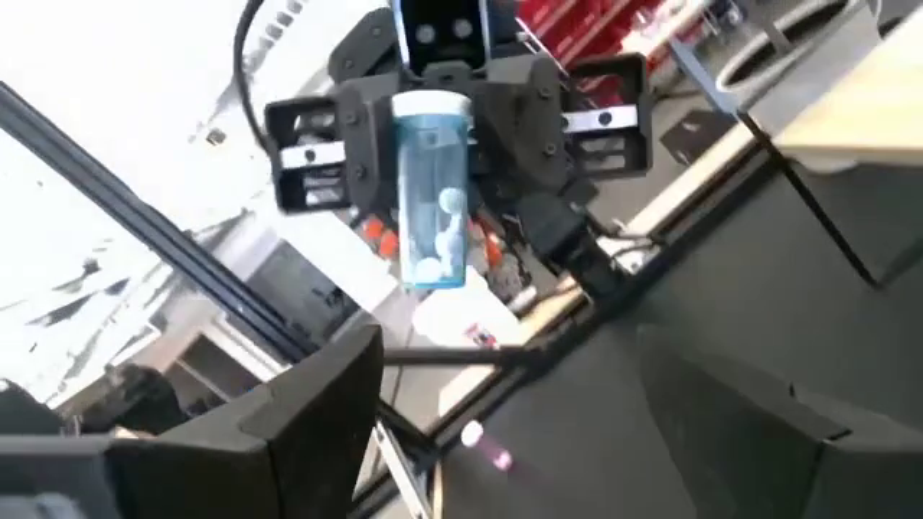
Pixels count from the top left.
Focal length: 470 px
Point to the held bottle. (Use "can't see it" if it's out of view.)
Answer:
[434, 195]
